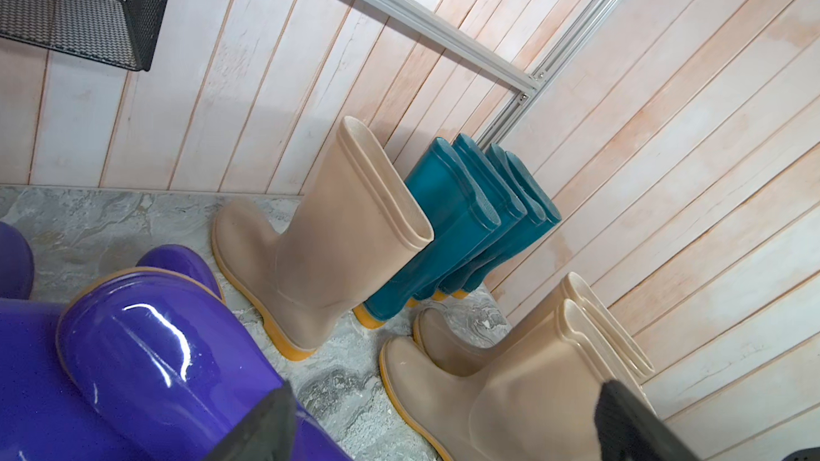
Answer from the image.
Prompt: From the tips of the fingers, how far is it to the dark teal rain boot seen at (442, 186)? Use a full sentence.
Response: From the fingertips, the distance to the dark teal rain boot seen at (442, 186) comes to 43 cm.

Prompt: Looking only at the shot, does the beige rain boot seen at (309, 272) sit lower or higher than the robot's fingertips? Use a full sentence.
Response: The beige rain boot seen at (309, 272) is higher in the shot.

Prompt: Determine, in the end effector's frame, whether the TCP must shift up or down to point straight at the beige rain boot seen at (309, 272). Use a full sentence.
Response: In the gripper's own frame, the vertical direction toward the beige rain boot seen at (309, 272) is down.

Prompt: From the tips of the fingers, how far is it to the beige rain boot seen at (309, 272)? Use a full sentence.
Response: From the fingertips, the distance to the beige rain boot seen at (309, 272) comes to 37 cm.

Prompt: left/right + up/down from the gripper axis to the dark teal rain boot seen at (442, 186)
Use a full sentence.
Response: To center the dark teal rain boot seen at (442, 186) on the tool axis, the gripper moves 1 cm to the left and 15 cm down.

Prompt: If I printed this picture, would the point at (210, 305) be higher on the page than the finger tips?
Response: Yes.

